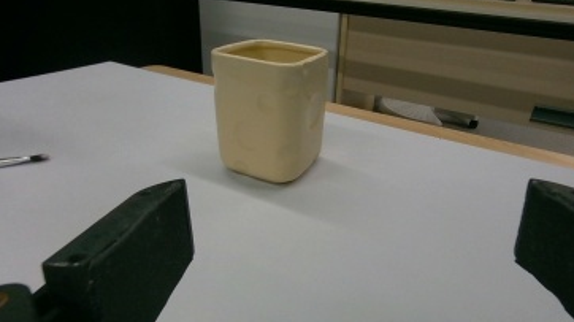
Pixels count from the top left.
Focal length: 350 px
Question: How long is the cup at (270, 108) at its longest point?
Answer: Physically, the cup at (270, 108) is about 13.5 centimeters in length.

